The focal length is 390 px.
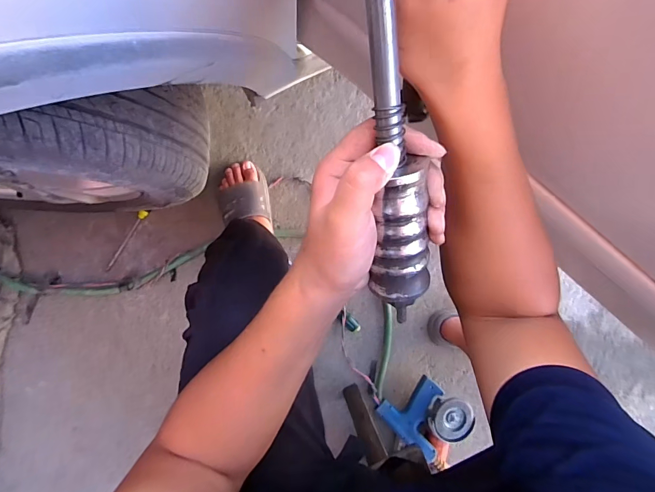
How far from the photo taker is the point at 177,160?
519 millimetres

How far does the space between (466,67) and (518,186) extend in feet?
0.36

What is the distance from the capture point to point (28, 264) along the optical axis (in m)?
0.83

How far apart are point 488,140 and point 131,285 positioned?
2.660 feet

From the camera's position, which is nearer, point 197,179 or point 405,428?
point 197,179

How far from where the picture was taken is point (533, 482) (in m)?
0.26

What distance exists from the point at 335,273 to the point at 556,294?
22.1 cm

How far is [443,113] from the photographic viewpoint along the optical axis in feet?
0.82

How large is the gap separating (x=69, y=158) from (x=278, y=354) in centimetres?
30.4

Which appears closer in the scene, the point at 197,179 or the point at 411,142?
the point at 411,142

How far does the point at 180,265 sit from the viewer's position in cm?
87.4

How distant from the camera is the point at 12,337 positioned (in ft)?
2.75

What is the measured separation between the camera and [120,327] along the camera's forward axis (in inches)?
33.98

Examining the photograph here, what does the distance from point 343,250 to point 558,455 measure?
0.635 feet

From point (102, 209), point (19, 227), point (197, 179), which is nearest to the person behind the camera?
point (197, 179)

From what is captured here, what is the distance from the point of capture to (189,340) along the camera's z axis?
437 mm

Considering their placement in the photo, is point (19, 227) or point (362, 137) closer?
point (362, 137)

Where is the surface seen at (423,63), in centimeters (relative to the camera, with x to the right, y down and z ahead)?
(5.6, -10.6, 22.9)

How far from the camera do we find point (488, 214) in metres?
0.30

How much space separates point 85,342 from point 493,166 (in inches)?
35.86

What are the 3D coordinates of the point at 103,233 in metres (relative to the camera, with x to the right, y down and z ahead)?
(-0.477, -0.027, 0.836)

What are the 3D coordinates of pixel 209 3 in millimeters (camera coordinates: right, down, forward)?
(-96, -197, 319)

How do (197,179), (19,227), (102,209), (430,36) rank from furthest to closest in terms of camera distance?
1. (19,227)
2. (102,209)
3. (197,179)
4. (430,36)
